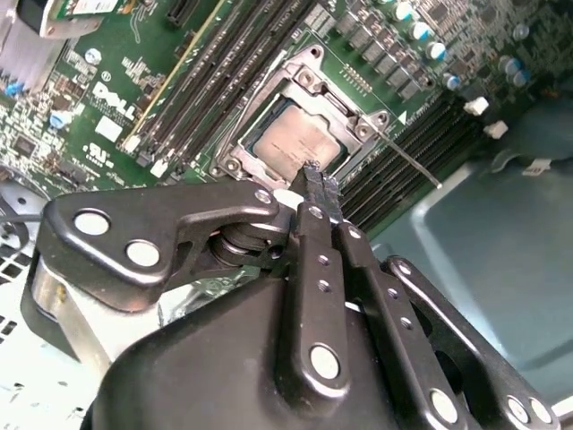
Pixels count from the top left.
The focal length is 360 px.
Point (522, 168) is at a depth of 196 millimeters.
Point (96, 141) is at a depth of 223 millimeters.
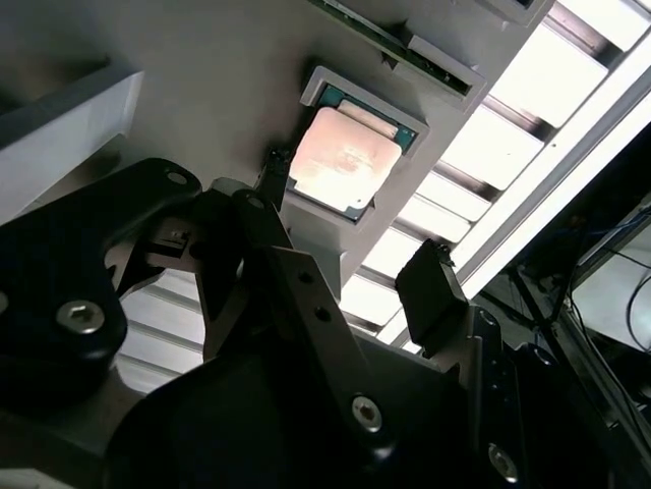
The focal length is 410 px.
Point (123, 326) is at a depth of 63 millimeters.
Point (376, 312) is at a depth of 272 millimeters.
